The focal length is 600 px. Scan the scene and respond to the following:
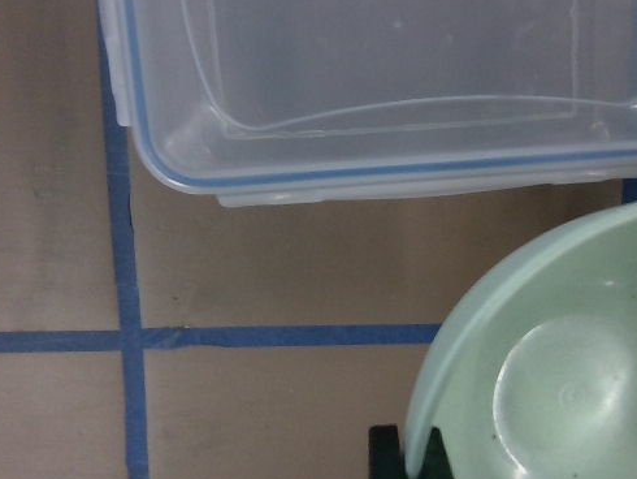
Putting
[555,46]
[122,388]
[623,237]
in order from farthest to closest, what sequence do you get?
[122,388], [555,46], [623,237]

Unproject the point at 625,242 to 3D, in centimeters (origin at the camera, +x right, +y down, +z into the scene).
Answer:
(8.7, 0.1, 16.6)

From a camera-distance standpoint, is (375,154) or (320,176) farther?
(375,154)

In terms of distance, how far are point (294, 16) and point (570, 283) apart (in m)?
0.16

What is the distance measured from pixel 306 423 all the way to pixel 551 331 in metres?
0.14

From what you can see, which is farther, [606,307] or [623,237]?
[606,307]

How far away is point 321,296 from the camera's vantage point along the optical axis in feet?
0.94

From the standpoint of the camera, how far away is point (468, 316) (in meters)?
0.15

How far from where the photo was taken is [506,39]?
0.27 meters

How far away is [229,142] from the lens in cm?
27.4

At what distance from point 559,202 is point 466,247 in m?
0.05

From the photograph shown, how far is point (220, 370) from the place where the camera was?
291 mm

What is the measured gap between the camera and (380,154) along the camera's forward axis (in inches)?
10.79

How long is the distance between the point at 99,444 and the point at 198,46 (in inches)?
7.57

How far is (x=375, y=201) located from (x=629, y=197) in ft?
0.40

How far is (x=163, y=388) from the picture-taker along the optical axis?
293mm

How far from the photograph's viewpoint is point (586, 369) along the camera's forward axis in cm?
20.3

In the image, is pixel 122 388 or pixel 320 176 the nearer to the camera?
pixel 320 176

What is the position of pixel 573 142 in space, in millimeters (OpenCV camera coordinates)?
(116, -44, 269)

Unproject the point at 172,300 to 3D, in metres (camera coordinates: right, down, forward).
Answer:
(-0.068, 0.028, 0.286)

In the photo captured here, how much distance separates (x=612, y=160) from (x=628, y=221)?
0.07 meters

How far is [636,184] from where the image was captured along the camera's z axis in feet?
0.91

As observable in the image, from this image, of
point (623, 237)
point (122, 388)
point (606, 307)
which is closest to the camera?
point (623, 237)
